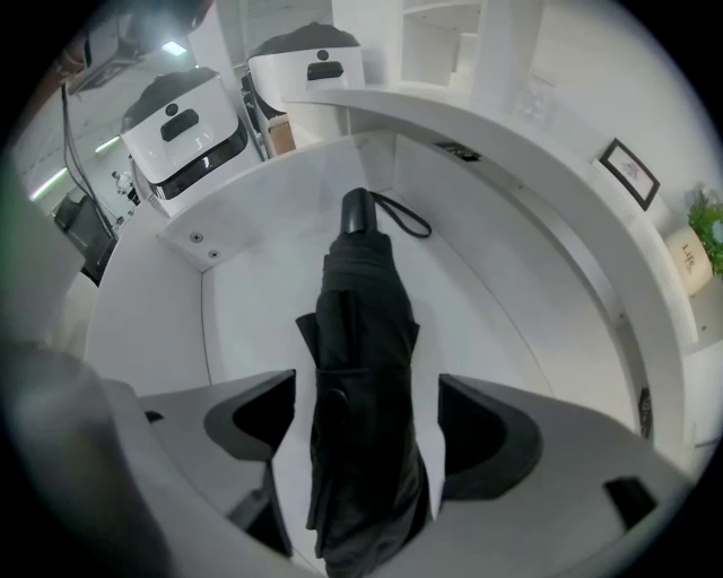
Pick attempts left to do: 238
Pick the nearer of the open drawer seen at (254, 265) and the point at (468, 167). The point at (468, 167)
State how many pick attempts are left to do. 238 pick attempts
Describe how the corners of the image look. Black, cut off by the round lens view.
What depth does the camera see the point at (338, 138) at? ~14.2 centimetres
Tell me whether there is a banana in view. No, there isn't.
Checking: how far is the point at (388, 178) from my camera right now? ~19.4 centimetres
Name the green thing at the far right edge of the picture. It is a leafy plant in a cream-coloured pot.
